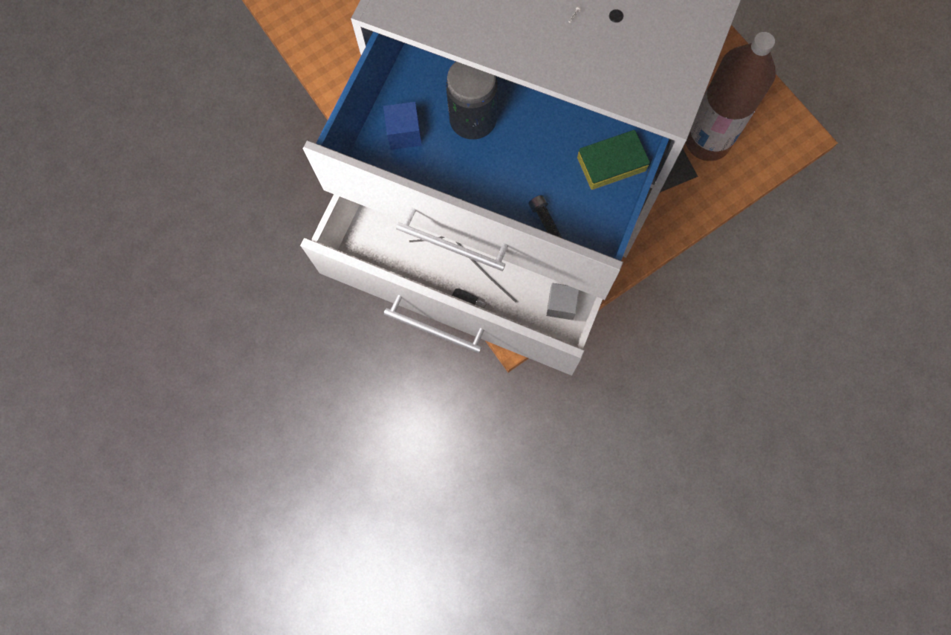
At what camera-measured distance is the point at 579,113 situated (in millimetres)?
1147

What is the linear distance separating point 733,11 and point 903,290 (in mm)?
1421

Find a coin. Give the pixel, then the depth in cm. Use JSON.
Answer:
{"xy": [616, 15], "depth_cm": 102.1}

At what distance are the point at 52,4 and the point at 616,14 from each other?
2.114m

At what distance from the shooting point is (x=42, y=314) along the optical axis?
84.97 inches

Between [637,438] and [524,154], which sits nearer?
[524,154]

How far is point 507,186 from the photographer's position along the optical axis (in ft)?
3.673

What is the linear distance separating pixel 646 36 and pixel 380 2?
35.3 cm

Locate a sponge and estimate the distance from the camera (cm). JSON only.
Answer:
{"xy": [613, 159], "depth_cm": 109.7}

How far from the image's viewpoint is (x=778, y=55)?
2.320 m

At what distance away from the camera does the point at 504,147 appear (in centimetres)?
113.5

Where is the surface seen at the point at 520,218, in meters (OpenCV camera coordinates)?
(0.064, -0.139, 1.106)

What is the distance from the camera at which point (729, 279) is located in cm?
214.7

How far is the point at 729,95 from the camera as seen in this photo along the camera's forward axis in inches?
49.22

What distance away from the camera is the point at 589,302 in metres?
1.225

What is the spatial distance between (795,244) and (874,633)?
101.1cm

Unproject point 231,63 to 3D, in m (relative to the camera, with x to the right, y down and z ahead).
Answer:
(-0.732, -0.761, 2.347)
